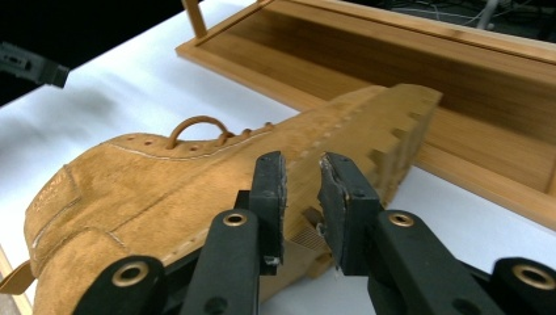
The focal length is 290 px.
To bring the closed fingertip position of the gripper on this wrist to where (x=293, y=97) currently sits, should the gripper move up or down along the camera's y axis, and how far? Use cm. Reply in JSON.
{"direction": "up", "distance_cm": 7.0}

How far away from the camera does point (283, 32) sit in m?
0.417

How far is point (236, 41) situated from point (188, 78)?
9.6 centimetres

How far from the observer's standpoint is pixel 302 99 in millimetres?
302

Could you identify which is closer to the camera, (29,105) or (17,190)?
(17,190)

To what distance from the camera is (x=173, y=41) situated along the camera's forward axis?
44.6cm

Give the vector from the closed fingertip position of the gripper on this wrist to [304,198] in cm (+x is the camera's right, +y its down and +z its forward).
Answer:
(0.2, 1.0, 0.4)

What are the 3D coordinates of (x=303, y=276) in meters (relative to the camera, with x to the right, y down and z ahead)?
(0.018, 0.084, 0.202)

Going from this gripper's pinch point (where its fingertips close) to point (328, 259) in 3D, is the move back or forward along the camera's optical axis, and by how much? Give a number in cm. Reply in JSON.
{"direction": "forward", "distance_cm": 7.3}

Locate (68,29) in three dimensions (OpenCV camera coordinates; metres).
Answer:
(-0.421, -0.258, 0.571)

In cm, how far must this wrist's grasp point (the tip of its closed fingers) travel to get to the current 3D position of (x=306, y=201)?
1.2

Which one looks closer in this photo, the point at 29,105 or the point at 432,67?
the point at 432,67

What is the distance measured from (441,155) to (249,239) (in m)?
0.225

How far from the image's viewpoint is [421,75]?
1.041 ft

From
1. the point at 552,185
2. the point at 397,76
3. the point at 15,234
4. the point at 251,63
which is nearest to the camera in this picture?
the point at 552,185

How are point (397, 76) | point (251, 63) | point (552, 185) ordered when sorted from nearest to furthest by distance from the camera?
point (552, 185) < point (397, 76) < point (251, 63)

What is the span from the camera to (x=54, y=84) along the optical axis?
0.968 ft

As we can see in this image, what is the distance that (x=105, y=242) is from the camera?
135 mm

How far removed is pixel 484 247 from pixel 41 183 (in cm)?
39.9

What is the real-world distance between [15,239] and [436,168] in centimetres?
36.8

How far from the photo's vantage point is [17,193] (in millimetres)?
285

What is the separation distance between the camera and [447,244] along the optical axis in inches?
8.01

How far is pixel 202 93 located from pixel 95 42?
0.438 meters

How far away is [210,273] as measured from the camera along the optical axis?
0.054 m

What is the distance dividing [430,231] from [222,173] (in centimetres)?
10.3

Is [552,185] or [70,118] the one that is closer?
[552,185]

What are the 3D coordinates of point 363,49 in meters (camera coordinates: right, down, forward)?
(0.111, -0.139, 0.365)
